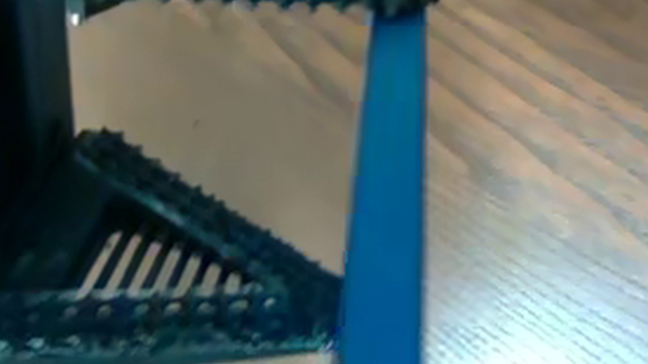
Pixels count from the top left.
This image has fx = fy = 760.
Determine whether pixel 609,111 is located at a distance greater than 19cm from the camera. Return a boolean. true
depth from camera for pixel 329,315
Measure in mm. 156mm
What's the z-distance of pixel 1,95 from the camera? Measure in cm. 15.3cm
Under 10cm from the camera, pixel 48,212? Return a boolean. false
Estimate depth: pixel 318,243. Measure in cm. 33.7cm
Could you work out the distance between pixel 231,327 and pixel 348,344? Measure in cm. 8.6cm
